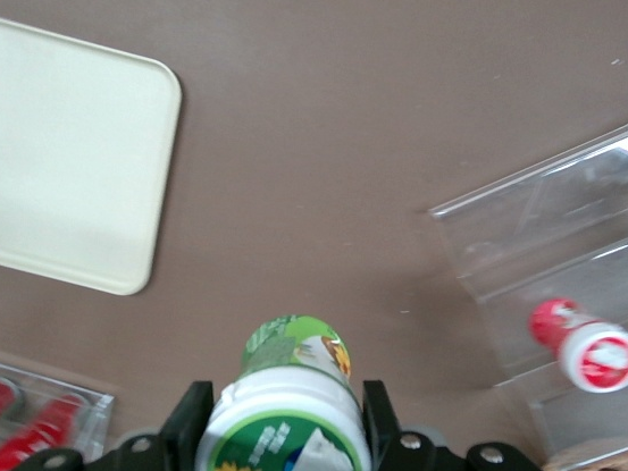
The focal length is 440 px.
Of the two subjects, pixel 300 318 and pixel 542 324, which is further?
pixel 542 324

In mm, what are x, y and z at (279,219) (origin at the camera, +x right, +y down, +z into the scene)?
(-39, -18, 501)

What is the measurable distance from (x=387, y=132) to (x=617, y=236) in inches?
11.34

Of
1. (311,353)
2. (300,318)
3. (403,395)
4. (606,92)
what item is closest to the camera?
(311,353)

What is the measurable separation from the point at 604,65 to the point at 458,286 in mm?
281

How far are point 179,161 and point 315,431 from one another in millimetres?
419

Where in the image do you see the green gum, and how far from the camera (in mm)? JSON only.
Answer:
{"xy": [289, 410], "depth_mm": 126}

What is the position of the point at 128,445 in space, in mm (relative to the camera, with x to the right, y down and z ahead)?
(-44, 50, 103)

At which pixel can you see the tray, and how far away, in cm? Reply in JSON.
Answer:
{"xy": [50, 160], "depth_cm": 49.4}

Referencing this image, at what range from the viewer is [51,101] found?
1.580 ft

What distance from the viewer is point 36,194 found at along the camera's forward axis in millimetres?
502

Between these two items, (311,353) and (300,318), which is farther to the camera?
(300,318)

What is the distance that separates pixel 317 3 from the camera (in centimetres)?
45.7

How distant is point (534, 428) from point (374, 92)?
18.04 inches

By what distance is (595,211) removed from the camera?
0.487 m

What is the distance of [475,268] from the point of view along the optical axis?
0.504 metres

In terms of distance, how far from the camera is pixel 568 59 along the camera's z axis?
1.506 feet

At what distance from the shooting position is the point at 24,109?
1.588 ft

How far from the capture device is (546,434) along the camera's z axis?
20.88 inches
